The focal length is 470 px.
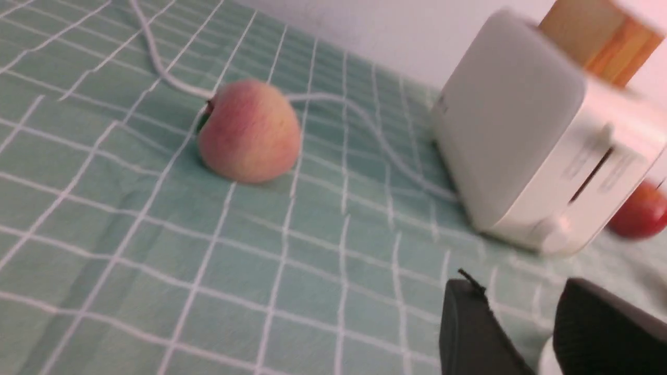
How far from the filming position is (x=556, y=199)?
1.417 ft

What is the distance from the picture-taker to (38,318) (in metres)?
0.21

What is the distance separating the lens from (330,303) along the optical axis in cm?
30.9

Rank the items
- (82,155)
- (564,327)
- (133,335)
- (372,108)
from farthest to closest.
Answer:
1. (372,108)
2. (82,155)
3. (133,335)
4. (564,327)

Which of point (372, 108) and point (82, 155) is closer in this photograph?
point (82, 155)

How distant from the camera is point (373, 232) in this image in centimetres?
39.7

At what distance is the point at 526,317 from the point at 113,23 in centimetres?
45.8

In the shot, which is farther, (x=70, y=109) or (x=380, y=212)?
(x=380, y=212)

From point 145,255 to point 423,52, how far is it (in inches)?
24.62

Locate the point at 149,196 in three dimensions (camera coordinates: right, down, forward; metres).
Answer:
(-0.119, 0.002, 0.299)

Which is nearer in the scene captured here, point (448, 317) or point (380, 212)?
point (448, 317)

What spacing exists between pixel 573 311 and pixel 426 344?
236 mm

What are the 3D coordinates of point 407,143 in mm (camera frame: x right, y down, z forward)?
(85, -61, 571)

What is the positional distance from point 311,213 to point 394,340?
0.12 meters

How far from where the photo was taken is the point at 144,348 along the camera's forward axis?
22.5cm

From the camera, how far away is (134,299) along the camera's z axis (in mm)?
241

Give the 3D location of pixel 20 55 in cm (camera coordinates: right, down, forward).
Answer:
(-23.0, -10.0, 34.2)

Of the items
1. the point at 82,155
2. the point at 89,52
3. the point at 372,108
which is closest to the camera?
the point at 82,155

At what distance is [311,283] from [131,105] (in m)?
0.19

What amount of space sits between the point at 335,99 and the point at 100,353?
401 mm

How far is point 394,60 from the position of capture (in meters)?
0.78

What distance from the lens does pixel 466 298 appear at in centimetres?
10.2

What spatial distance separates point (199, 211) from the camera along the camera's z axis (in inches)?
12.27
